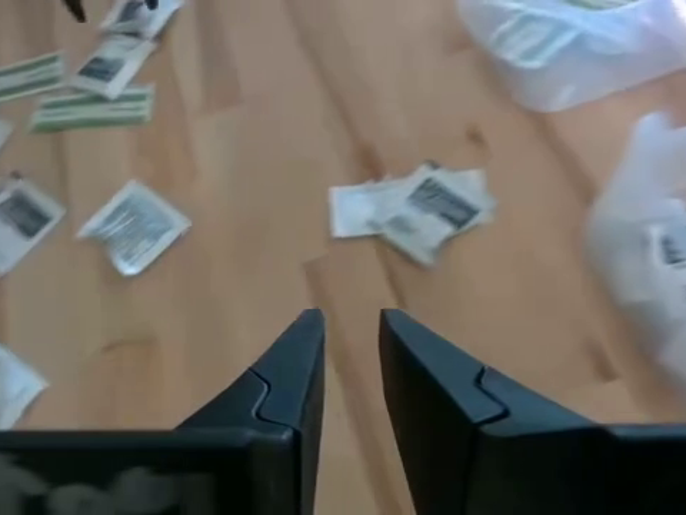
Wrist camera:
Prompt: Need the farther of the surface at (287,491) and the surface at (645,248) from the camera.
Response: Of the surface at (287,491) and the surface at (645,248), the one sitting further away is the surface at (645,248).

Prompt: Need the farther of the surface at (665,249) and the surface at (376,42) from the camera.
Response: Of the surface at (665,249) and the surface at (376,42), the one sitting further away is the surface at (376,42).

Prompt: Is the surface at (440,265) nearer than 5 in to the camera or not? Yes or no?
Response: no

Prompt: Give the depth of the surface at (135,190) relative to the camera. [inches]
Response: The surface at (135,190) appears at a camera distance of 11.5 in.

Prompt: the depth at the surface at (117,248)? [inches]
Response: By my estimate, the surface at (117,248) is 10.8 in from the camera.

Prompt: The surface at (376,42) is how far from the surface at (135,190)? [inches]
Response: distance from the surface at (135,190) to the surface at (376,42) is roughly 7.7 in

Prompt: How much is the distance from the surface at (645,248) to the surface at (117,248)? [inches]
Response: The surface at (645,248) and the surface at (117,248) are 11.4 in apart.

